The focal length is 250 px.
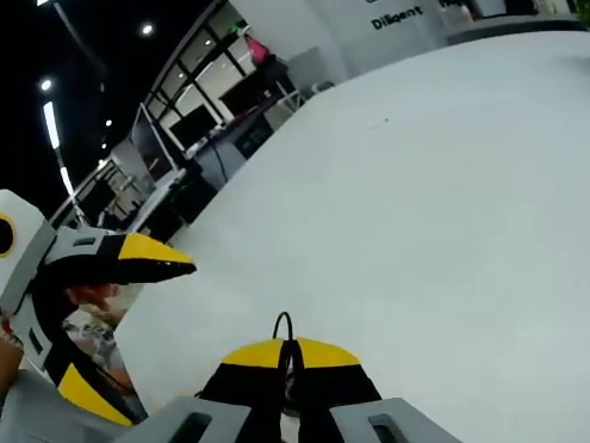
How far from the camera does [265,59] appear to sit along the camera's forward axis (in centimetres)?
203.5

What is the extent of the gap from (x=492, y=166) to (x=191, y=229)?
0.623 m

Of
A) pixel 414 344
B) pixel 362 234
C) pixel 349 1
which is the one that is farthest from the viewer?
pixel 349 1

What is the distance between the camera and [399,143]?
34.3 centimetres

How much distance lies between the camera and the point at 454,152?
0.257 m

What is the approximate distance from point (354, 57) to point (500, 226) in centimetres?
112.9

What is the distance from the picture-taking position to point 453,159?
0.250 metres

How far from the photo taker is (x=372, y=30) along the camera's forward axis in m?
1.684

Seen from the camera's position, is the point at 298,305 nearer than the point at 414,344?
No

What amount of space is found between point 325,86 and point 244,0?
1269 millimetres

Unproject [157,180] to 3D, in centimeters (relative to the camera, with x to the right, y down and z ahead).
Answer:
(-50.8, -14.8, 82.9)

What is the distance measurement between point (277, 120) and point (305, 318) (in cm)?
231.7

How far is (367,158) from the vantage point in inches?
14.47

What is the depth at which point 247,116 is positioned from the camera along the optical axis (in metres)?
2.179

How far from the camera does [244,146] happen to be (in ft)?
6.997

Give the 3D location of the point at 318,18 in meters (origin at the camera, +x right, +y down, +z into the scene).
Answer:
(0.221, -1.782, 1.687)

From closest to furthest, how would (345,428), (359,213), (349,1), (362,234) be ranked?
(345,428) → (362,234) → (359,213) → (349,1)

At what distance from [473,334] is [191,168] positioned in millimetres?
771

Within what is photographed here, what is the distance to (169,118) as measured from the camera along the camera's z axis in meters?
4.173

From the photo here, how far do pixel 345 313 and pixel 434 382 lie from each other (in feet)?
0.319

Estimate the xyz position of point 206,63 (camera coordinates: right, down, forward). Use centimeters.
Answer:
(-137.4, -245.7, 321.3)

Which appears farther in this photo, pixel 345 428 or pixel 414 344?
pixel 414 344

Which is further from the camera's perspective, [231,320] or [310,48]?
[310,48]
